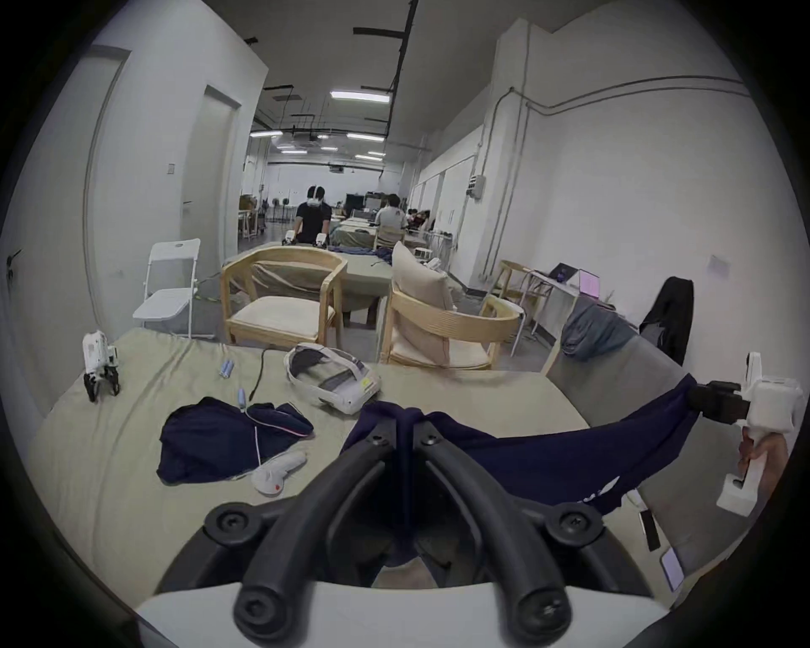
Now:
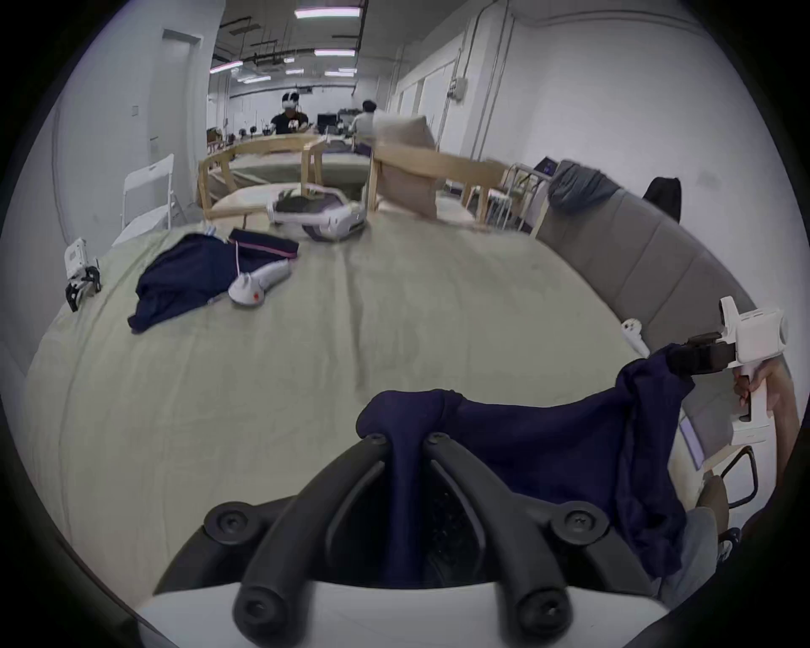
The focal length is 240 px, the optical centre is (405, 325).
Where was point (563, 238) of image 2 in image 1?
[572, 381]
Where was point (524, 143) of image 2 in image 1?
[538, 244]
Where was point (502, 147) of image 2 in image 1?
[516, 250]
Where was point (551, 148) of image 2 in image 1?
[564, 250]
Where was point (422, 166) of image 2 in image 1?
[436, 324]
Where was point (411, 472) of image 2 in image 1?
on the gripper
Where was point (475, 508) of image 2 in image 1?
on the gripper
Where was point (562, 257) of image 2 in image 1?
[569, 402]
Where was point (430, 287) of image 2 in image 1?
hidden
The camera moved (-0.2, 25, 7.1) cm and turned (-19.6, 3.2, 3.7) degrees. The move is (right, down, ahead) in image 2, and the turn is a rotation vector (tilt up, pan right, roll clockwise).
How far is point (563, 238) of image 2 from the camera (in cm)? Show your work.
Same point in image 1: (572, 381)
Lens distortion: too large to triangulate
Estimated depth: about 77.8 cm
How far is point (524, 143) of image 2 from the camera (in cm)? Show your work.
Same point in image 1: (538, 244)
Lens distortion: too large to triangulate
Estimated depth: about 229.3 cm
